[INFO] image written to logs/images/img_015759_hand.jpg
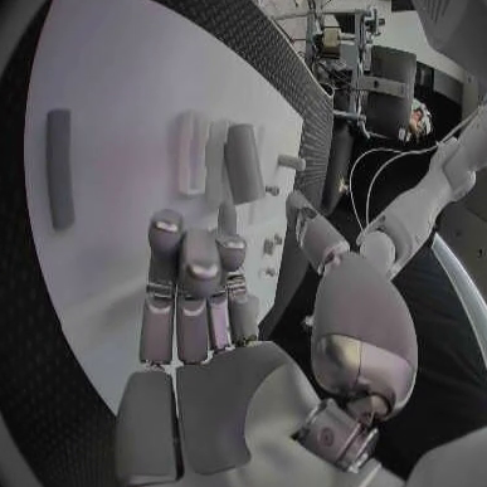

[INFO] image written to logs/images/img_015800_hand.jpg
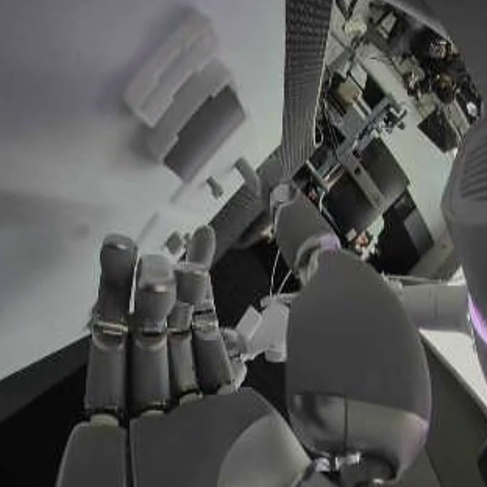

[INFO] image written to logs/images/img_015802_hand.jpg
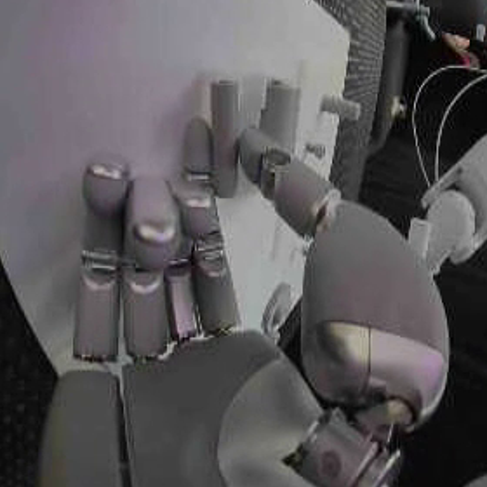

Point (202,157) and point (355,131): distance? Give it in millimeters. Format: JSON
{"answer_mm": 405}

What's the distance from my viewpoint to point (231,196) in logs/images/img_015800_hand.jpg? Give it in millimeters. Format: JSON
{"answer_mm": 358}

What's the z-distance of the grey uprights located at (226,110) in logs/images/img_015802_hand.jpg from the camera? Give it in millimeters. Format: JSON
{"answer_mm": 110}

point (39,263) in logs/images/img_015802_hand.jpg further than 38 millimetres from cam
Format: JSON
{"answer": true}

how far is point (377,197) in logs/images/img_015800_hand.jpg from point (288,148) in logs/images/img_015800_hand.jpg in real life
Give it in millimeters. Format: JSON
{"answer_mm": 947}

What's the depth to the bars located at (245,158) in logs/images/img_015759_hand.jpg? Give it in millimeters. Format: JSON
{"answer_mm": 147}

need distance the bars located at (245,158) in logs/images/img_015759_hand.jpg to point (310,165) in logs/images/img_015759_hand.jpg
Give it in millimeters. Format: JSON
{"answer_mm": 324}

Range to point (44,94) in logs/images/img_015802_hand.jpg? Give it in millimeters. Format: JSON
{"answer_mm": 60}

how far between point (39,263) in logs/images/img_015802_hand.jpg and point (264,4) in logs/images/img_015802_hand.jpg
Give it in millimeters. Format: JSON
{"answer_mm": 182}

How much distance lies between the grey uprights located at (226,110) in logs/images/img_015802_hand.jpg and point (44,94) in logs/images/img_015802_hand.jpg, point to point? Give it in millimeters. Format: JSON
{"answer_mm": 84}

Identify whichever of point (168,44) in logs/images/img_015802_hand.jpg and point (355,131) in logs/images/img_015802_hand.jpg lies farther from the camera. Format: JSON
{"answer": "point (355,131) in logs/images/img_015802_hand.jpg"}

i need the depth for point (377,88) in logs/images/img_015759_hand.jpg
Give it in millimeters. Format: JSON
{"answer_mm": 667}

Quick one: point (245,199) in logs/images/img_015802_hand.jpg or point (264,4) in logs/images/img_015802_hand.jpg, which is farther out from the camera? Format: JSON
{"answer": "point (245,199) in logs/images/img_015802_hand.jpg"}

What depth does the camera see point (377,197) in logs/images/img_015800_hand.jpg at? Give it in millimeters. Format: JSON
{"answer_mm": 1071}

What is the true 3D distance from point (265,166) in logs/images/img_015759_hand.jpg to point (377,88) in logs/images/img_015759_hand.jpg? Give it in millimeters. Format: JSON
{"answer_mm": 1135}

